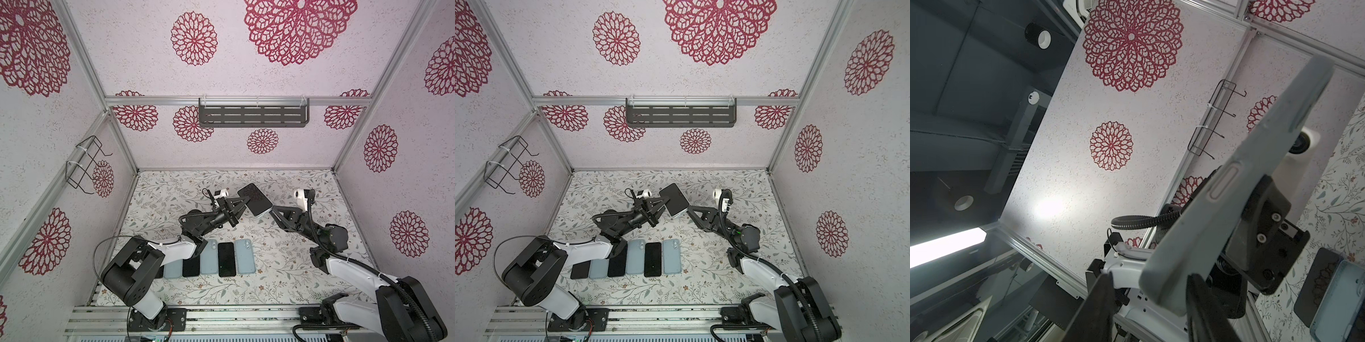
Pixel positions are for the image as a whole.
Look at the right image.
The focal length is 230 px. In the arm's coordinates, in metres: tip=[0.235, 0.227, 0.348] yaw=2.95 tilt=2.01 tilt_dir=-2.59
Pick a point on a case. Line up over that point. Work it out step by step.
Case: at (1231, 202)
Where the gripper would land: (1153, 290)
Error right in the picture ≈ 0.045 m
Error up in the picture ≈ -0.011 m (as if seen from straight overhead; perspective puts the point's pixel above the landing spot)
Picture right, in the arm's axes = (cos(yaw), sin(yaw)) = (cos(2.95), sin(2.95)) = (-0.982, 0.190)
Picture up, in the arm's axes = (-sin(yaw), cos(yaw)) = (-0.190, -0.982)
Move = error right * picture right + error up * picture up = 0.045 * (-0.982, 0.190) + (-0.011) * (-0.190, -0.982) = (-0.042, 0.019) m
Goal = tip + move = (0.235, 0.227) + (-0.042, 0.019) = (0.193, 0.246) m
Length of the move = sqrt((-0.042)^2 + 0.019^2) = 0.046 m
Lined up before moving (within 0.02 m)? 0.046 >= 0.02, so no
